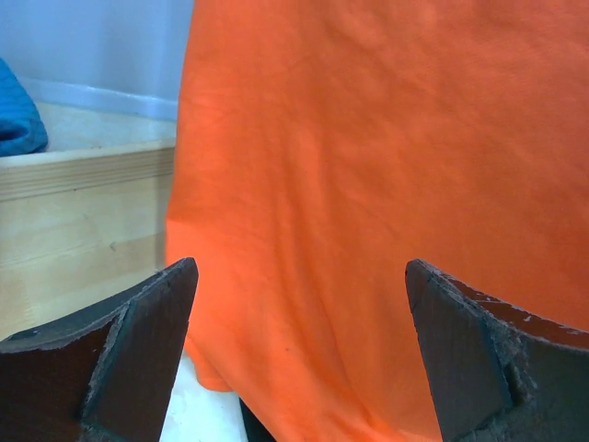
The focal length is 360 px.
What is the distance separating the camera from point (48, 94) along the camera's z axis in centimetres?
48.4

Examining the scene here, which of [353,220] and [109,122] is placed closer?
[353,220]

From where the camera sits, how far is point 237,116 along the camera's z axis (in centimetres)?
27.2

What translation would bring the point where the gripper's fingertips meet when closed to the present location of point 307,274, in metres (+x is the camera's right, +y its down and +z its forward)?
(0.006, 0.022, 0.127)

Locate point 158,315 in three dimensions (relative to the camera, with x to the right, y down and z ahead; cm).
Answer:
(-4.4, 2.9, 11.1)

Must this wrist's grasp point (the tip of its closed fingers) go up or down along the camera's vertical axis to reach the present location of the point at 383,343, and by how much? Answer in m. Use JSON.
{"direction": "down", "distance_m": 0.059}

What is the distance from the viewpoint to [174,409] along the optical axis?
31.5cm

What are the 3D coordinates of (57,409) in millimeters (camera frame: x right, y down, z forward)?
(-45, 35, 66)

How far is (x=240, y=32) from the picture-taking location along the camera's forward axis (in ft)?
0.821

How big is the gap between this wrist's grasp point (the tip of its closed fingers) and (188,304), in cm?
4.7

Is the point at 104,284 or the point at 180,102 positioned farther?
the point at 104,284

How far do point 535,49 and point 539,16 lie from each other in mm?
12

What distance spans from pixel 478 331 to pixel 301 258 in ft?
0.638

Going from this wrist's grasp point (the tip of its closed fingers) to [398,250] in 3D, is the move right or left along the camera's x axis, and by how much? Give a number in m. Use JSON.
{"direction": "right", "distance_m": 0.057}

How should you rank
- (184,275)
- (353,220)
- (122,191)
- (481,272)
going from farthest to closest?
(122,191), (353,220), (481,272), (184,275)

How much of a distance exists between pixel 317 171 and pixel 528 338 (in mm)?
189

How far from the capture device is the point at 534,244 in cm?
15.2

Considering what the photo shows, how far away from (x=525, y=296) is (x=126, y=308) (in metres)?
0.156

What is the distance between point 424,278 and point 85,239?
35.9cm

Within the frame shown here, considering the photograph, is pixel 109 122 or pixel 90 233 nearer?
pixel 90 233

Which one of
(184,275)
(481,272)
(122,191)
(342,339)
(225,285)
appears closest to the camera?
(184,275)

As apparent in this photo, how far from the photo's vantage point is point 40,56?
0.454 metres

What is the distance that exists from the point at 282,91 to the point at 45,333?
21.6 centimetres

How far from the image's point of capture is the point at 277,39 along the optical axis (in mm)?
242

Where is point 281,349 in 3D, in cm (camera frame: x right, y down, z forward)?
(-1.6, 11.0, 30.8)

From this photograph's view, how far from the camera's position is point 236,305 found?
1.015 feet

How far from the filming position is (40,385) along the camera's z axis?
0.062m
